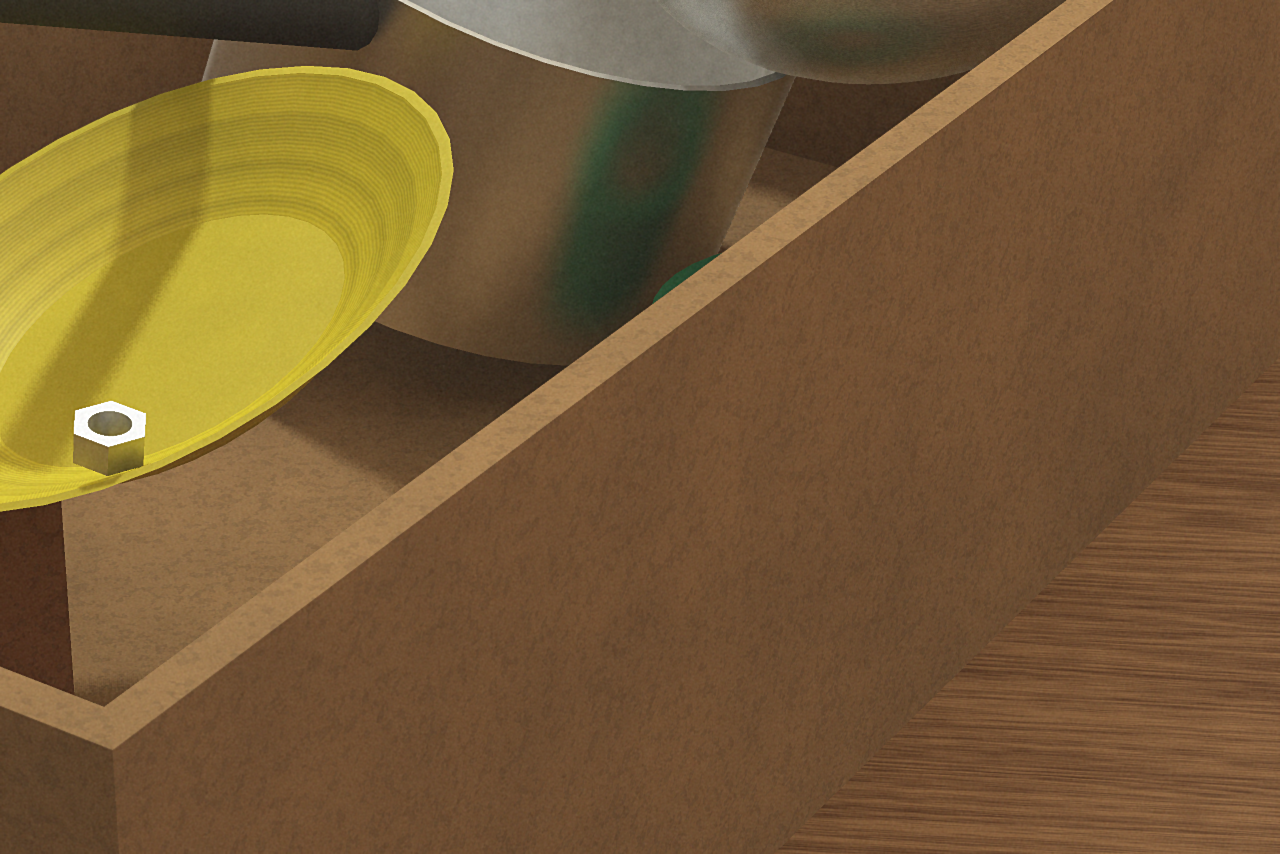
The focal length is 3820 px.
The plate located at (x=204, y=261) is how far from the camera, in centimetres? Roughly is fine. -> 96 cm
